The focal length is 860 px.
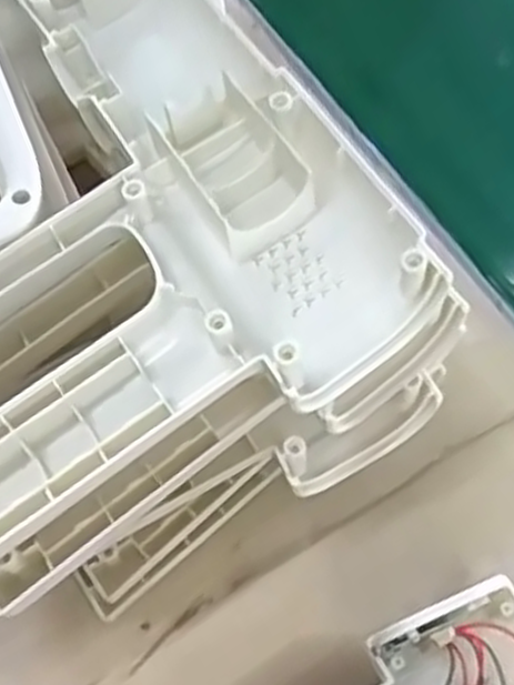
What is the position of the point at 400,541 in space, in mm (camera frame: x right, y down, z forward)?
(62, 87, 390)

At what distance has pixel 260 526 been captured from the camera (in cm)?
38.5

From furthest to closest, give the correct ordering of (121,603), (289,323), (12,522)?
(121,603), (289,323), (12,522)

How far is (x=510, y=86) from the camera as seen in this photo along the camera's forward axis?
2.444ft

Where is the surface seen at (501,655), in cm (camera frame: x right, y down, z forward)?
(9.5, 12.3, 35.5)

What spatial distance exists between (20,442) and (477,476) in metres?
0.220

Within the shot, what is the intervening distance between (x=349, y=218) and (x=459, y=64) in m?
0.472

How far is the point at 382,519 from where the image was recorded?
1.289 ft

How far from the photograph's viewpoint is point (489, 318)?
1.412ft

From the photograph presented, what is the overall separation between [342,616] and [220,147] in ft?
0.660

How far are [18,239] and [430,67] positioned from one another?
1.715 ft

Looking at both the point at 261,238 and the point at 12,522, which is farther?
the point at 261,238

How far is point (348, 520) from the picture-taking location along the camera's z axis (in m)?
0.390

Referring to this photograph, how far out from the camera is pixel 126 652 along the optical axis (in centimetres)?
36.0

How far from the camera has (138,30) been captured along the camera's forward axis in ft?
1.159

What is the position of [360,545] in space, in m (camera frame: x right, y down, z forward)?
(0.044, 0.088, 0.387)

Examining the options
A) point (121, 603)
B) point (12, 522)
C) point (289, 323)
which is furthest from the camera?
point (121, 603)

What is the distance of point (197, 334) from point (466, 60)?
527mm

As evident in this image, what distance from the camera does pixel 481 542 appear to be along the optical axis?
1.292 ft

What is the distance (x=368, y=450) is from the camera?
0.329 meters

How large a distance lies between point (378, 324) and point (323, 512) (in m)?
0.134

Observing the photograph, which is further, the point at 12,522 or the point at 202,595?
the point at 202,595
